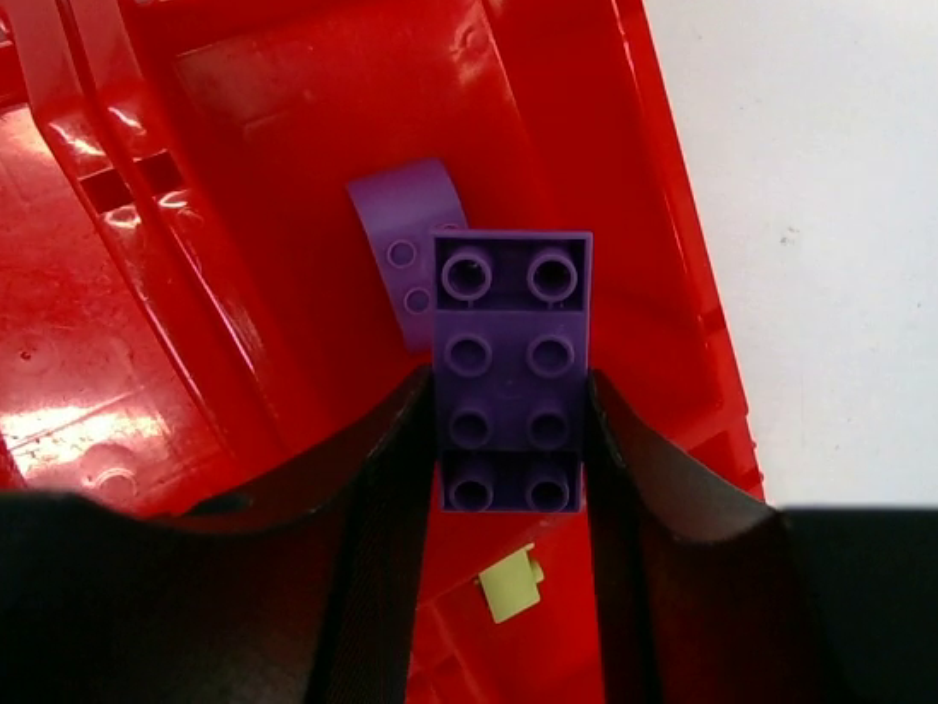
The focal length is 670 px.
Question: If a person carried the purple brick seen at <511, 323> to the red tray seen at <216, 67>, would they be moving it farther from the camera or closer to the camera?
Options: farther | closer
Answer: farther

Question: Which side of the frame should the red tray seen at <216, 67> be slid toward to align with the gripper?
Options: left | right
Answer: right

Question: Direction in the image for moving the red tray seen at <216, 67> to the purple brick seen at <511, 323>? Answer up or down.
Options: up | down
Answer: down

Question: Moving the purple brick seen at <511, 323> toward the red tray seen at <216, 67>: is that a move to the left or to the right in this view?
Options: right | left
Answer: left

